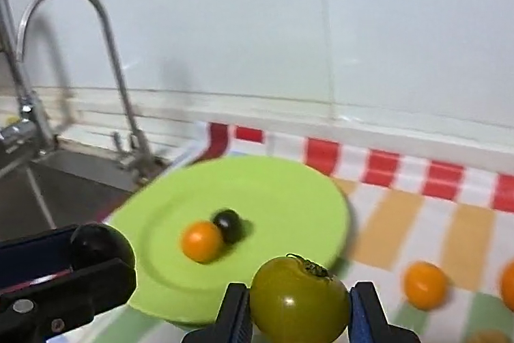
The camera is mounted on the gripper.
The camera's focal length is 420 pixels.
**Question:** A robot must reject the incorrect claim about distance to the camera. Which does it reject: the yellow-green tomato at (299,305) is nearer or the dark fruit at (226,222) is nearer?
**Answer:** the dark fruit is nearer

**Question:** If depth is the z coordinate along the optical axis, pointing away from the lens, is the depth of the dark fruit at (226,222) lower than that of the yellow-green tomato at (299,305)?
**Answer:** no

